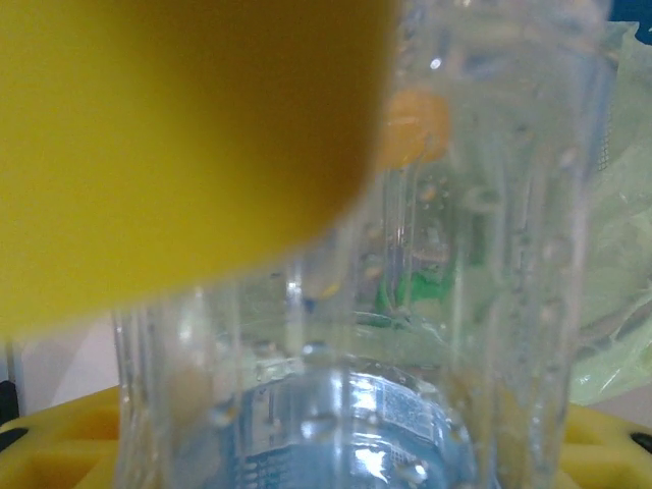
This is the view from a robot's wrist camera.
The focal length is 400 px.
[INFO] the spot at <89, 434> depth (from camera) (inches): 2.5
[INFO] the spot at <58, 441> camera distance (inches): 2.4
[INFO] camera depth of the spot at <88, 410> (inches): 2.7
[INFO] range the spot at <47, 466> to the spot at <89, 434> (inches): 0.3
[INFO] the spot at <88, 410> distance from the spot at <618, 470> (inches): 3.3
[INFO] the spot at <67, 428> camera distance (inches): 2.5
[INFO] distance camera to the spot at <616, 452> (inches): 2.3
